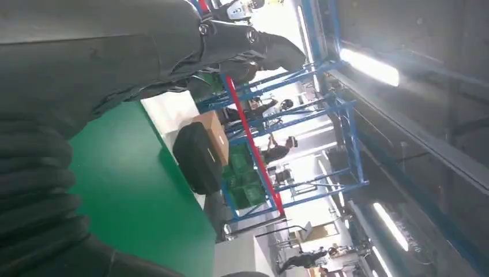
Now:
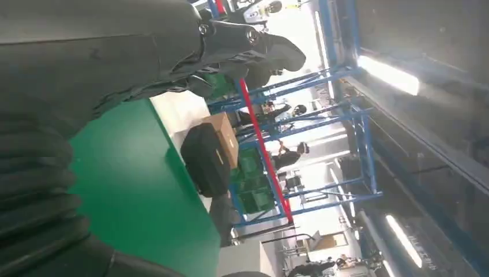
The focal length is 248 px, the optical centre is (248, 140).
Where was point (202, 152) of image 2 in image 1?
[194, 151]
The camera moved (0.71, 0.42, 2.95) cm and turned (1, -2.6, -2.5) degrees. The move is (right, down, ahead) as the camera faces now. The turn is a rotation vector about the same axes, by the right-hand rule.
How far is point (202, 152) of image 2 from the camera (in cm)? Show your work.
In image 1: (194, 151)
Lens distortion: small
Corrected for the turn = (194, 151) rotated by (-1, 2.6, 2.5) degrees = (205, 153)
Shift in x = 205 - 202 = 3 px, too small to triangulate
Depth by eye ≈ 89.2 cm
